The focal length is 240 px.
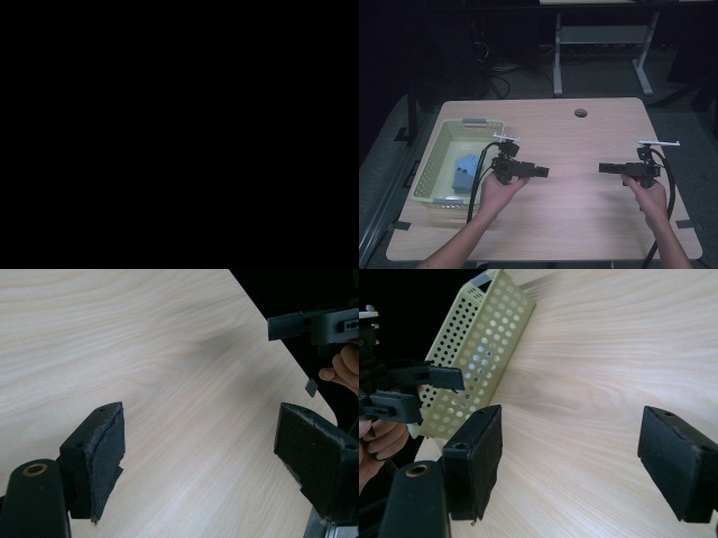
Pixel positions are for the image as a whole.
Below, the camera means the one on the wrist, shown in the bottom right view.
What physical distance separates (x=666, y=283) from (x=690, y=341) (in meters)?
0.07

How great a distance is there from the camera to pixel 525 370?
36.1 centimetres

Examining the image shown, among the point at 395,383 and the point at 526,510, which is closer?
the point at 526,510

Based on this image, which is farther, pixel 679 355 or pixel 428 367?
pixel 428 367

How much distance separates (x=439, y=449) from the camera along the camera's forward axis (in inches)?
20.10

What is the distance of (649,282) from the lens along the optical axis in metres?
0.24

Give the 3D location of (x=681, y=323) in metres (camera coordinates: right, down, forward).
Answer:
(0.118, -0.066, 0.196)

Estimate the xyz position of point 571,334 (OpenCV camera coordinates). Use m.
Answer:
(0.042, -0.087, 0.308)

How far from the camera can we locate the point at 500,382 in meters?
0.41

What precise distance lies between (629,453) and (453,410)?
0.28 m

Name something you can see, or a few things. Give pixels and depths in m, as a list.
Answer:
- basket (484, 348): 0.382 m

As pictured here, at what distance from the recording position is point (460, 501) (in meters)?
0.07

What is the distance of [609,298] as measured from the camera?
278 mm

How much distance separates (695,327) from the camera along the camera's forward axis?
186 millimetres

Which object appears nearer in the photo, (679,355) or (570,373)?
(679,355)

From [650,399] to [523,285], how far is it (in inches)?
15.88

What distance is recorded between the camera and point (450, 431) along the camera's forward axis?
379 millimetres

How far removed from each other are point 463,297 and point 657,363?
0.47 metres
